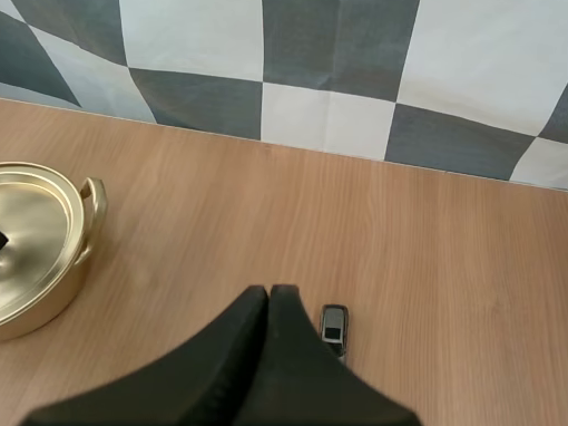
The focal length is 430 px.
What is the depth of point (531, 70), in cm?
41.6
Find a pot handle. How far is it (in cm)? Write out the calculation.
Pixel: (92, 187)
Endpoints: (89, 254), (95, 179)
Apparent size = sqrt((95 - 89)^2 + (254 - 179)^2) = 75 px
Real size: about 6.8 cm
Depth = focal length * real size / apparent size = 430 * 6.8 / 75 = 39.0 cm
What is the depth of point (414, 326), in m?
0.418
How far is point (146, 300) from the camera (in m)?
0.417
